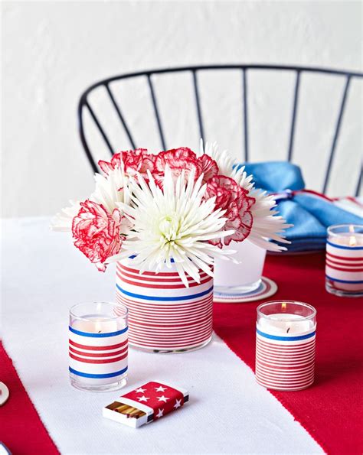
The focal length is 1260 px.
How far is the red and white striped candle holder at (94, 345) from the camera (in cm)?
117.9
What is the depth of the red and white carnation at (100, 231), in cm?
121.4
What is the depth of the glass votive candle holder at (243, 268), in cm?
142.0
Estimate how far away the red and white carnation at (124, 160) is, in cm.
126.2
